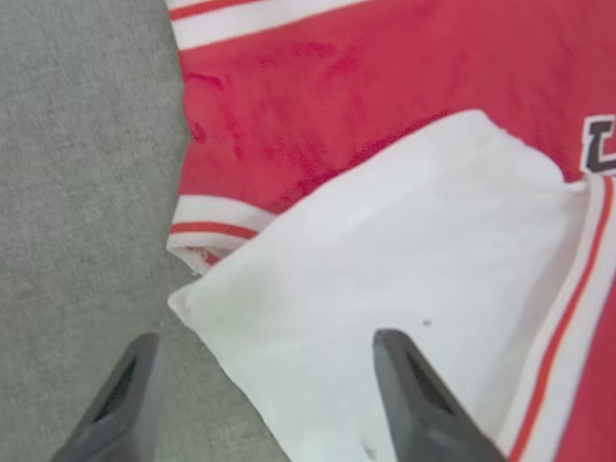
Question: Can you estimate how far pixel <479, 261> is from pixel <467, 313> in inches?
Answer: 0.7

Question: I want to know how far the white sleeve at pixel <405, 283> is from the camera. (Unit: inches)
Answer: 6.9

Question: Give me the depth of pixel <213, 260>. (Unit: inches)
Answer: 7.1

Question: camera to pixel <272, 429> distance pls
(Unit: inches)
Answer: 6.8

